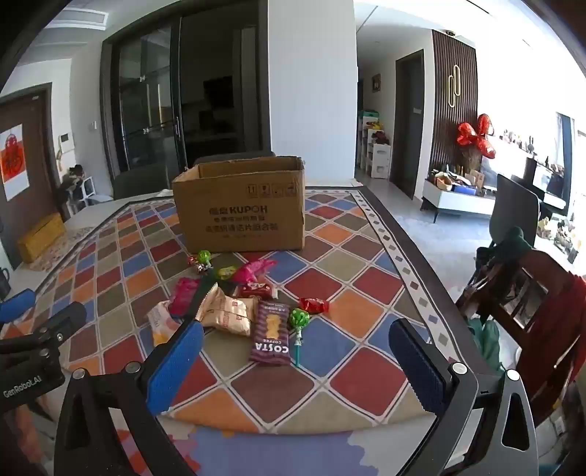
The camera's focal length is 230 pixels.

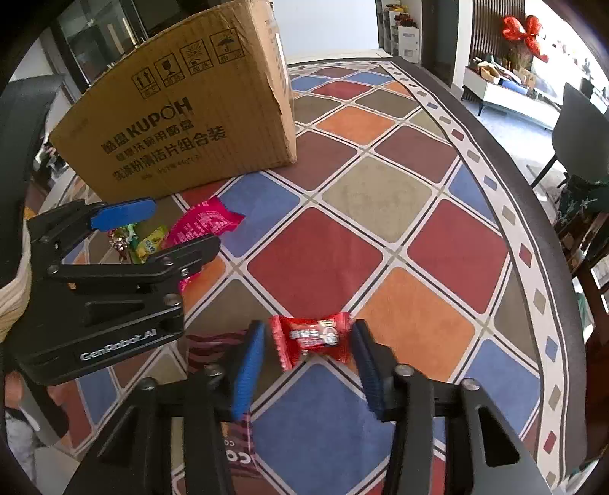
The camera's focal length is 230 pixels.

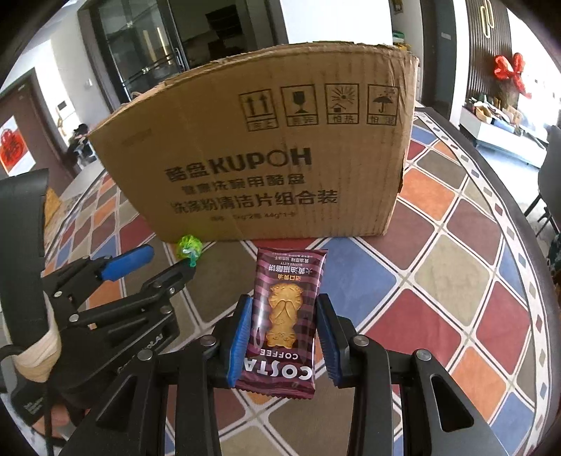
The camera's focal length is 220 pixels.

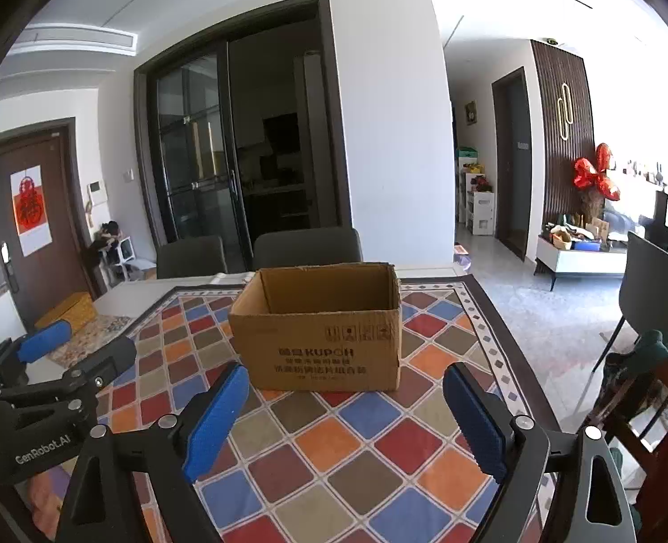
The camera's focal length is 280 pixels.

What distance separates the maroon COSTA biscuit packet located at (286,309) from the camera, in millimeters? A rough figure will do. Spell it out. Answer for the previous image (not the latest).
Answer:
One hundred eleven millimetres.
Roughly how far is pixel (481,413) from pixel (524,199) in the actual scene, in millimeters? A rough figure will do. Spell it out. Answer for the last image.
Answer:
Three thousand three hundred sixty-six millimetres.
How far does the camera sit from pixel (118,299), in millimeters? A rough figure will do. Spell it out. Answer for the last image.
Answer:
Eight hundred forty-five millimetres.
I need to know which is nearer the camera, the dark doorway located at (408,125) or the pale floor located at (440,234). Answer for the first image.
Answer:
The pale floor.
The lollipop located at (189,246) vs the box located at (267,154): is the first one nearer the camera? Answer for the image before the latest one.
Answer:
No.
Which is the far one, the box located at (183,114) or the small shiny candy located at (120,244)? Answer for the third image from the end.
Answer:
The small shiny candy.
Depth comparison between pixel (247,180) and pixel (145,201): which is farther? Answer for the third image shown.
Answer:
Pixel (145,201).
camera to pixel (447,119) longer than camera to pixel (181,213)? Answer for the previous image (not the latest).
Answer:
Yes.
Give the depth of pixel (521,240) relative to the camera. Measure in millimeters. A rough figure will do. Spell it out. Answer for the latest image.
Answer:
Two thousand six hundred forty millimetres.
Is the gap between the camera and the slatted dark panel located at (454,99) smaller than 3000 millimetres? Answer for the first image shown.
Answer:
Yes.
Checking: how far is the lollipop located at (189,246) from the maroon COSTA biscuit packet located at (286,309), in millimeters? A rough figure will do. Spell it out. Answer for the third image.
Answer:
One hundred fifteen millimetres.
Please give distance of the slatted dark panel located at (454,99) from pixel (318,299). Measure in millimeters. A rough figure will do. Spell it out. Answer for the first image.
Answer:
Two thousand seven hundred fifty millimetres.
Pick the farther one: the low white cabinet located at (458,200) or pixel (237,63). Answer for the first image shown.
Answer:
The low white cabinet located at (458,200).
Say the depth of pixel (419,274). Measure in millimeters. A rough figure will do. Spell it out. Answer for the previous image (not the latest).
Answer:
One hundred fifty millimetres.
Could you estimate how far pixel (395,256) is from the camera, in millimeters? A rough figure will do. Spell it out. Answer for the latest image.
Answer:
One thousand five hundred eighty-six millimetres.
